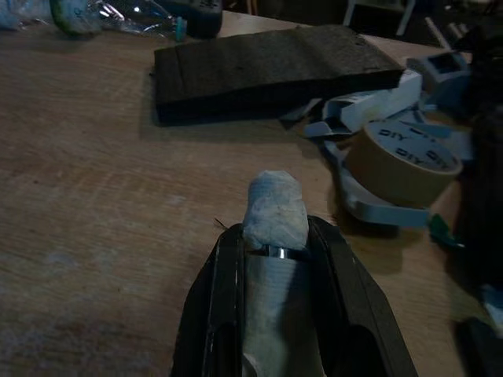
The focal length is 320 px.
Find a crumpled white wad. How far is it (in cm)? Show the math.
Location: (274, 210)
Edges: (246, 208), (305, 211)
Apparent span = √((305 - 246)² + (211 - 208)²) = 59 px
Real span ≈ 1.9 cm
Distance = focal length × real span / apparent span = 320 × 1.9 / 59 = 10.3 cm
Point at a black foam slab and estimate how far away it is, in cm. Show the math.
Location: (267, 70)
Edges: (153, 91), (388, 57)
Apparent span = √((388 - 153)² + (91 - 57)²) = 237 px
Real span ≈ 21.8 cm
Distance = focal length × real span / apparent span = 320 × 21.8 / 237 = 29.4 cm
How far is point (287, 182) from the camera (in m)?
0.109
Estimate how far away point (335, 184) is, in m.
0.245
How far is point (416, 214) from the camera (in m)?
0.190
